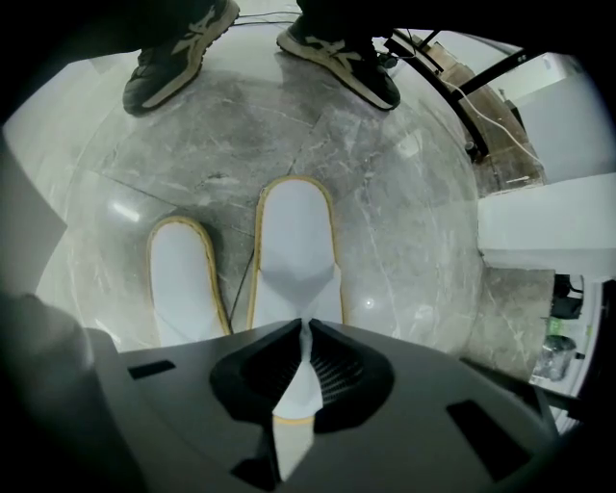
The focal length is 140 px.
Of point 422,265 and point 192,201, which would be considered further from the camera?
point 422,265

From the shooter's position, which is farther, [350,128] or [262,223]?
[350,128]

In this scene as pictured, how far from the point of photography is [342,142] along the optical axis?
17.8cm

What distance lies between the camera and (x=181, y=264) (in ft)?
0.39

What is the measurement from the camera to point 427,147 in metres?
0.25

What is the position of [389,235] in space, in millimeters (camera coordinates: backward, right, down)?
(-192, 115, -18)

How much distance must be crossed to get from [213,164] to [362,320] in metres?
0.27

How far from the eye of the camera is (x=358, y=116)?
0.628ft

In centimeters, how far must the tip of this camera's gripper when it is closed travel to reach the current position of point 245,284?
6.9

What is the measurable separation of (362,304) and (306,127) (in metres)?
0.25

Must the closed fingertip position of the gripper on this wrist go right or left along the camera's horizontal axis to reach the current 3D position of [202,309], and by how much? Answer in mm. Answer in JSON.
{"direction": "left", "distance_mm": 103}

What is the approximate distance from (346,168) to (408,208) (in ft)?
0.41

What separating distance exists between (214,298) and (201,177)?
0.13 meters

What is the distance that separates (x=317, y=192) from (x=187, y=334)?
0.22m

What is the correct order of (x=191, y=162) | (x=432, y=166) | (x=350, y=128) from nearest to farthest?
1. (x=191, y=162)
2. (x=350, y=128)
3. (x=432, y=166)

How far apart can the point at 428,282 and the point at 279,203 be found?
0.28m

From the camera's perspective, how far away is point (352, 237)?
0.575ft

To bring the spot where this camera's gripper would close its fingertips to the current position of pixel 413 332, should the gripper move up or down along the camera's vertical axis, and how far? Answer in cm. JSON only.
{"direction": "down", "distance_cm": 9.8}

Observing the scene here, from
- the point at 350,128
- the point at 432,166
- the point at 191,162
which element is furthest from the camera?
the point at 432,166

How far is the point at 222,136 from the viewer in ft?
0.44

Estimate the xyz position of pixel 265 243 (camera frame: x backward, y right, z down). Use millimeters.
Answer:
(-144, -44, -5)

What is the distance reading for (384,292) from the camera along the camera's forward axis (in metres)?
0.19

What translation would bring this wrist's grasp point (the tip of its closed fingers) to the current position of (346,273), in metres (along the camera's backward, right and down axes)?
(-0.064, 0.052, -0.022)

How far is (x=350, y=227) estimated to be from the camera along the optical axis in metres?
0.17

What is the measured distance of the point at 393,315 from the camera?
0.19 m

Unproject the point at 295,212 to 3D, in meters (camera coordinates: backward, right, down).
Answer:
(-0.146, -0.014, -0.037)

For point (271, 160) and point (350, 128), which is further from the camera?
point (350, 128)
